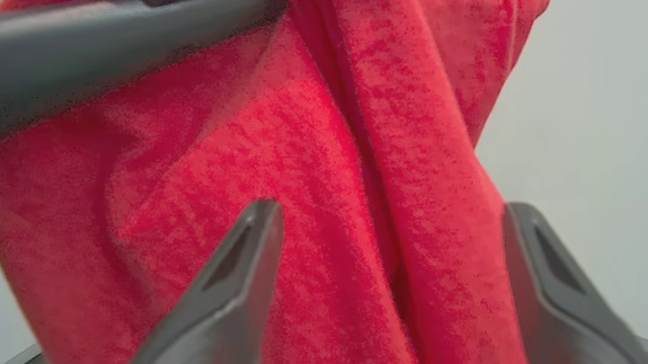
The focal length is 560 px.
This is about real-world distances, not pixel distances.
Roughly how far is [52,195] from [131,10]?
0.05 meters

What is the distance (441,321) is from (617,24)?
547mm

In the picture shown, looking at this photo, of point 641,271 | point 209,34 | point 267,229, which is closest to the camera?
point 267,229

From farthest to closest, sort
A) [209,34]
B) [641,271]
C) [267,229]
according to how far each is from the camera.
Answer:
1. [641,271]
2. [209,34]
3. [267,229]

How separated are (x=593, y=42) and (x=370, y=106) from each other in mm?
544

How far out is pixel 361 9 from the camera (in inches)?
5.04

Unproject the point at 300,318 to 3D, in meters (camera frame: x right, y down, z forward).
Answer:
(-0.005, 0.032, 0.131)

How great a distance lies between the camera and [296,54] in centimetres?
13.5

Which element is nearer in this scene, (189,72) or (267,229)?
(267,229)

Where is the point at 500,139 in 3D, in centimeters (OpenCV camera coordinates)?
(22.1, -5.3, 67.4)

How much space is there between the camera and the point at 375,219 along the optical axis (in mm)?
135

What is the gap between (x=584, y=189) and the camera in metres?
0.64

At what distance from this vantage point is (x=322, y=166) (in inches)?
5.08

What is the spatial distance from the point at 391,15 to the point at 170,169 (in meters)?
0.06

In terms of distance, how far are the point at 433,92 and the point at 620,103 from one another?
55.1 cm

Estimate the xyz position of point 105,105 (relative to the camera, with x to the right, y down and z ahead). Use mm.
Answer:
(-50, -18, 133)

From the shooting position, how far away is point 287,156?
13.1 centimetres

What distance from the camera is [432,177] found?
12.8 cm

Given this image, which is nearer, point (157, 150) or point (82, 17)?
point (82, 17)

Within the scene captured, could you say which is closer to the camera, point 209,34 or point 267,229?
point 267,229

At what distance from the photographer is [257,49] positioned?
0.14 metres

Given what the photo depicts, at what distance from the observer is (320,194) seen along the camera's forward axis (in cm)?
12.9

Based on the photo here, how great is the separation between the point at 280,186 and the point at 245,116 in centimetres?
1.8
